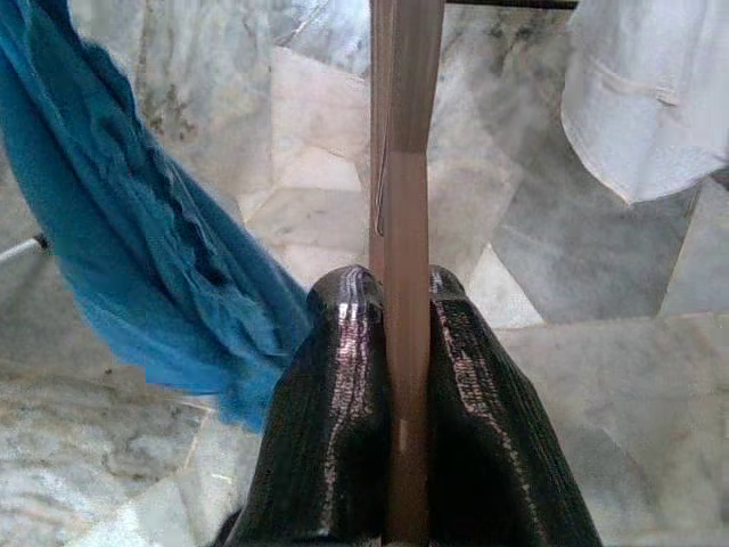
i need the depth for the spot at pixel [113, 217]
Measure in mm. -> Approximately 174 mm.
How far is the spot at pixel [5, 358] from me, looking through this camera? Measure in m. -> Its depth is about 0.791 m.
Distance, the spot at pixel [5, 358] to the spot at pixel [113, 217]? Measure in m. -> My estimate is 0.830 m.
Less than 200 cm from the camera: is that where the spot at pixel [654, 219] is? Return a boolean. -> true
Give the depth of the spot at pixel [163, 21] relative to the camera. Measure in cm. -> Maybe 111.2 cm.
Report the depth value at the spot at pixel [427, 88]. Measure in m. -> It's about 0.065 m away.
